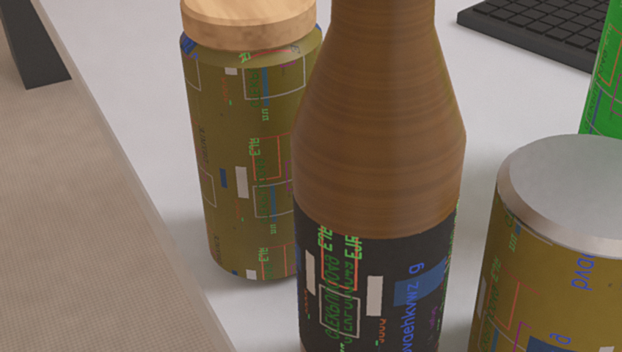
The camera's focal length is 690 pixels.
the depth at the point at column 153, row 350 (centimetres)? 136.1
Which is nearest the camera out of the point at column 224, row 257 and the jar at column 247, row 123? jar at column 247, row 123
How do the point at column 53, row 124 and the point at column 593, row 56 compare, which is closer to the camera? point at column 593, row 56
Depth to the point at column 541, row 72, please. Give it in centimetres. 55.6
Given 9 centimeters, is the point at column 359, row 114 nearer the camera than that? No.
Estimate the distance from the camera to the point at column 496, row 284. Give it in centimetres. 27.0
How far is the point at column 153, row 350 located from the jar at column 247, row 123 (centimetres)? 115.4
